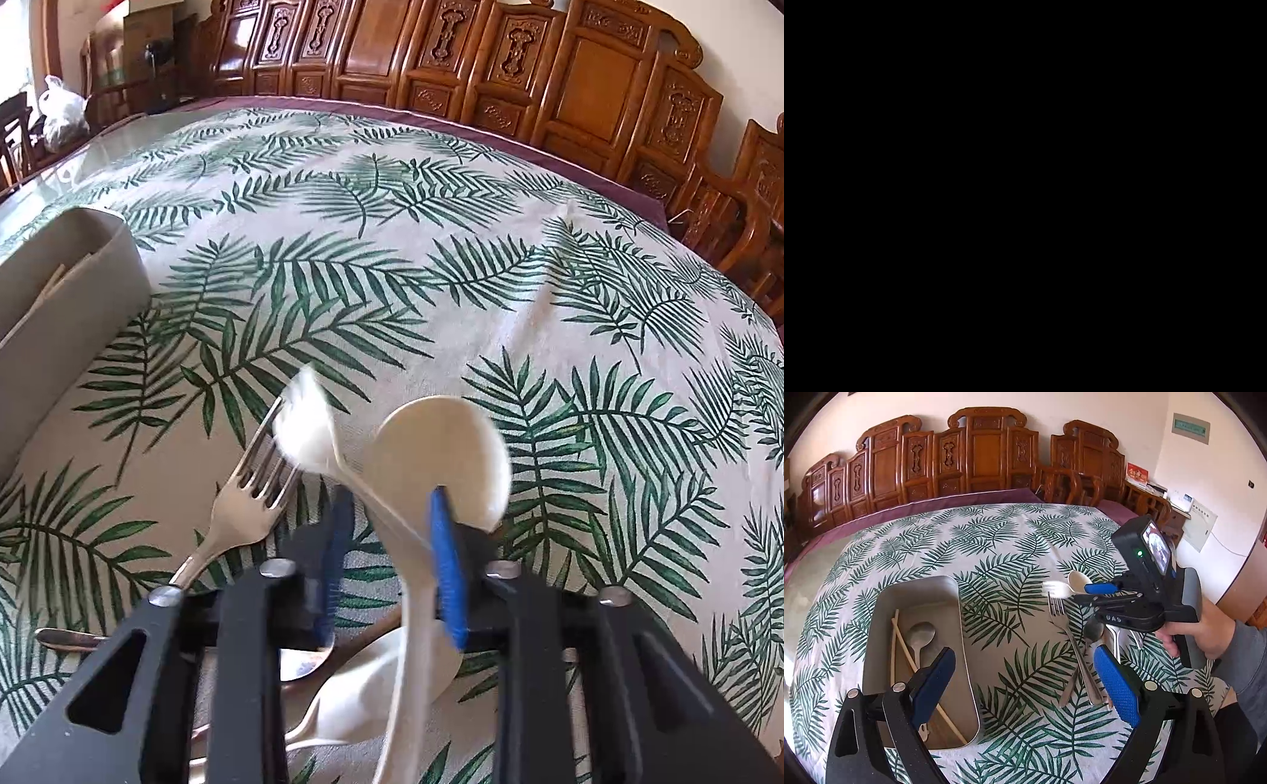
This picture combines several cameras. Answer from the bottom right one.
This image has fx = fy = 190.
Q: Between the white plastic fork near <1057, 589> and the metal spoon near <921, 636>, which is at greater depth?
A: The more distant is the white plastic fork.
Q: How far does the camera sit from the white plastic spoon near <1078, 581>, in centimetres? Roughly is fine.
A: Approximately 31 centimetres.
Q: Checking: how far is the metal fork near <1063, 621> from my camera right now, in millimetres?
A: Its depth is about 269 millimetres.
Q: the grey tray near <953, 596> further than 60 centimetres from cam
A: nope
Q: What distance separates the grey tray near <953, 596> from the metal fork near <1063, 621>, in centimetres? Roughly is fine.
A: Around 17 centimetres.
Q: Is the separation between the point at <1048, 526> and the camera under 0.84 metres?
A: yep
